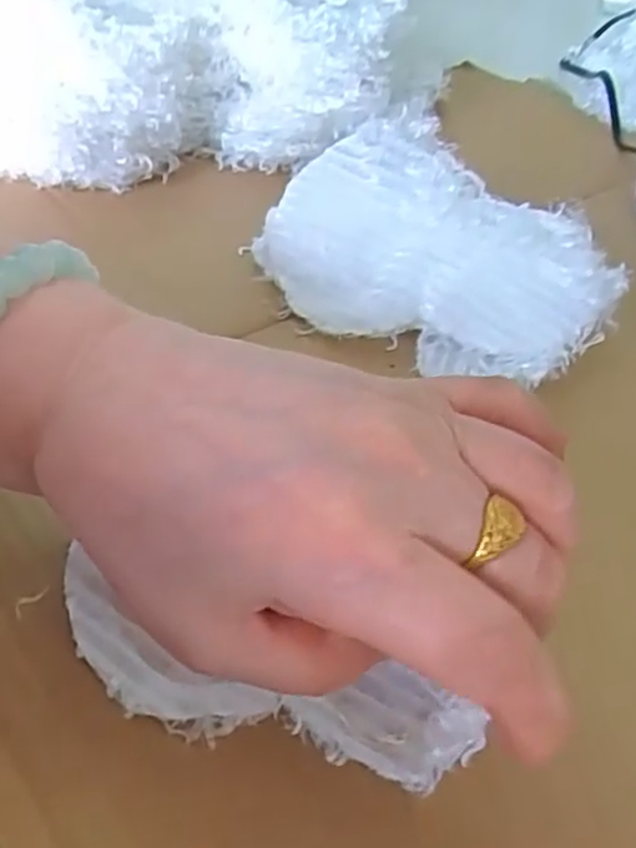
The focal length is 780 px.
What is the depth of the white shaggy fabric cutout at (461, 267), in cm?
33.1
